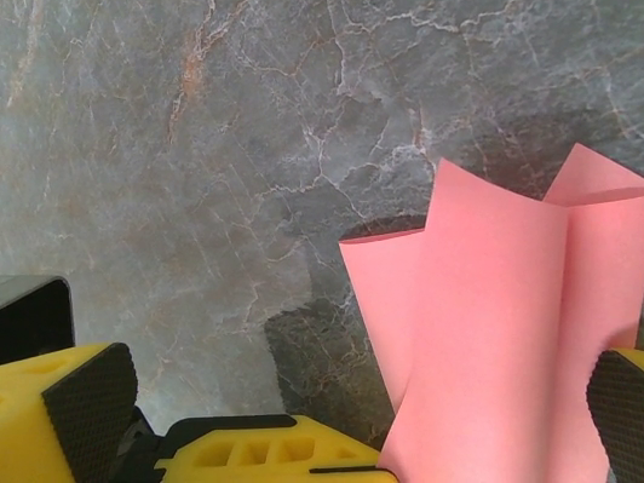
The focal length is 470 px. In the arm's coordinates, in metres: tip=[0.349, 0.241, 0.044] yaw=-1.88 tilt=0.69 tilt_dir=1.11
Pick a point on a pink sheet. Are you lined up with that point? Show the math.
Pink sheet: at (494, 306)
Spot straight below the gripper: (420, 319)
Error right in the image ~ 0.018 m
Error up in the image ~ 0.013 m
Image right, in the arm's axes = (cos(yaw), sin(yaw)) = (cos(-1.88), sin(-1.88)) = (-0.304, -0.953)
Image up, in the arm's axes = (-sin(yaw), cos(yaw)) = (0.953, -0.304)
Move = error right * image right + error up * image up = 0.018 * (-0.304, -0.953) + 0.013 * (0.953, -0.304) = (0.007, -0.021) m
Target = tip + move = (0.349, 0.241) + (0.007, -0.021) = (0.356, 0.220) m
Length of the move = sqrt(0.007**2 + (-0.021)**2) = 0.022 m
Lined up (within 0.02 m)? 0.022 >= 0.02, so no
